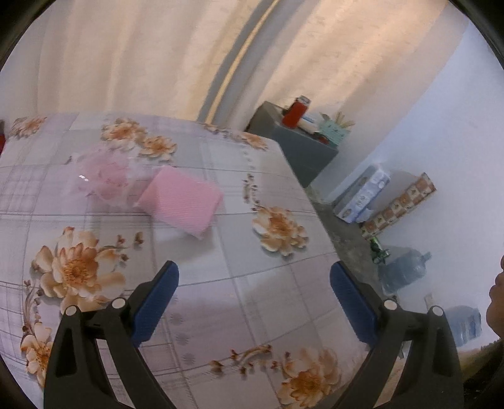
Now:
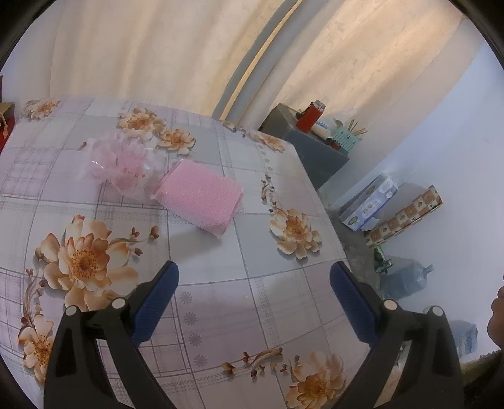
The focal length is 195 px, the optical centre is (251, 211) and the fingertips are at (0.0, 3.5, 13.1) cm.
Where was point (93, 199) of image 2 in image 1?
[81, 210]
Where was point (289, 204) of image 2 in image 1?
[273, 201]
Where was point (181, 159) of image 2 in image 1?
[162, 165]
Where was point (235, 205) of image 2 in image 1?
[217, 206]
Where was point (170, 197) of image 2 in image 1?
[152, 203]
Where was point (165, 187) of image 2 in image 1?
[147, 194]
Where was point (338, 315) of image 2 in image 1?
[329, 309]
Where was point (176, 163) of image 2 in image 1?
[158, 170]
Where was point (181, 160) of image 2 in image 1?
[163, 166]
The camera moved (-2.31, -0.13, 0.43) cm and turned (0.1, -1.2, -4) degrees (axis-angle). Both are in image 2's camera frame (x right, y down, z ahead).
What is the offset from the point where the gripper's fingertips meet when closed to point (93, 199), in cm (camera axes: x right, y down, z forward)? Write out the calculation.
Same point in image 1: (81, 210)
Lens distortion: too large to triangulate
Estimated depth ≈ 19.5 cm
Right of the camera ≈ -21.0 cm
Down from the camera ≈ -1.7 cm
From the fingertips = (right, down, depth) - fingertips = (-21.0, -1.7, 19.5) - (0.0, 3.5, 13.1) = (-21.0, -5.2, 6.4) cm
Between the fingers? no
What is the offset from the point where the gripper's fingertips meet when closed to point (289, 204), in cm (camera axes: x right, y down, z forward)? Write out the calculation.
Same point in image 1: (273, 201)
Lens distortion: too large to triangulate
Estimated depth ≈ 37.5 cm
Right of the camera ≈ 7.5 cm
Down from the camera ≈ -1.5 cm
From the fingertips = (right, down, depth) - fingertips = (7.5, -1.5, 37.5) - (0.0, 3.5, 13.1) = (7.5, -5.0, 24.4) cm
Between the fingers? no
